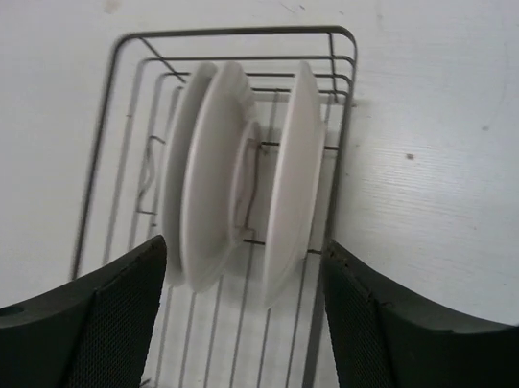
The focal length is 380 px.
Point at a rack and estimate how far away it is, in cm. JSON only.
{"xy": [233, 361], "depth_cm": 42.4}
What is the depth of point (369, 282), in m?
0.099
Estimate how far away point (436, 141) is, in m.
0.378
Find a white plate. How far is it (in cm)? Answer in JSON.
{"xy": [301, 147], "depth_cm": 24.4}
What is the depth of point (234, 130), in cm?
28.4
